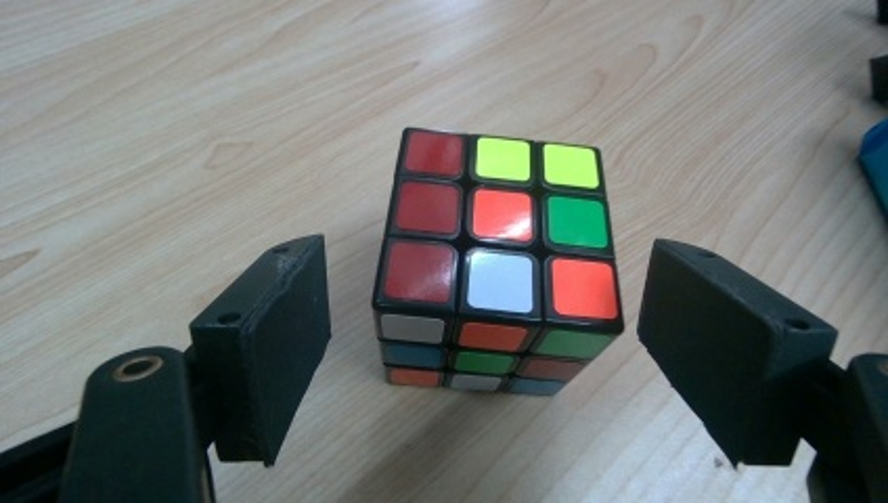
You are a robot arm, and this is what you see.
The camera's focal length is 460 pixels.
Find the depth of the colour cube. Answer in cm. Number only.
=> 9.8
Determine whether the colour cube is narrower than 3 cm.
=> no
